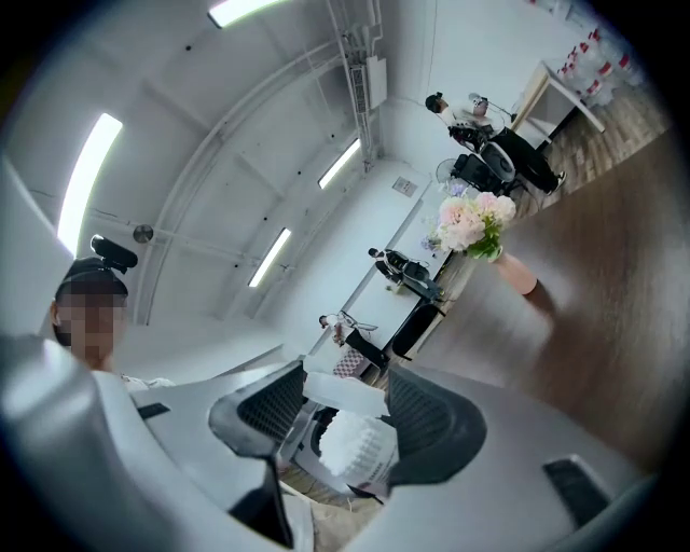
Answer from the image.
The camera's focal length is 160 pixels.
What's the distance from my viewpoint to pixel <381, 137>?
The depth at pixel <381, 137> is 3.07 m.

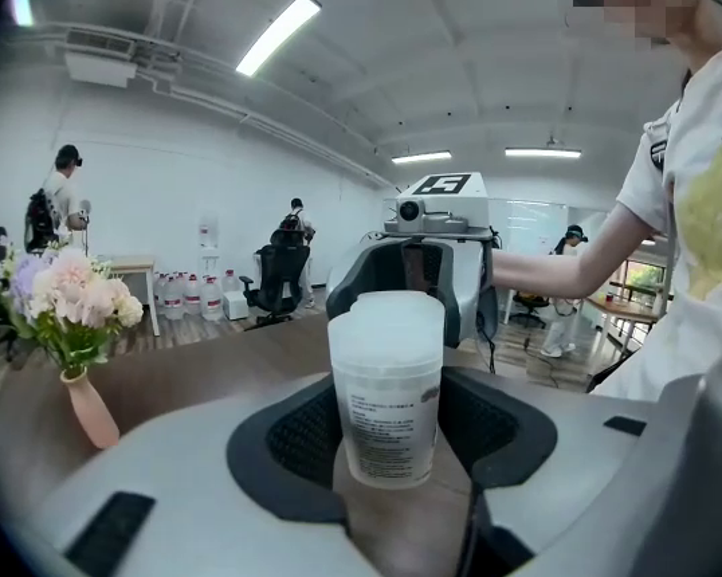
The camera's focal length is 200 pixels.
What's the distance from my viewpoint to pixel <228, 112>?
The depth at pixel <228, 112> is 1.85 m.

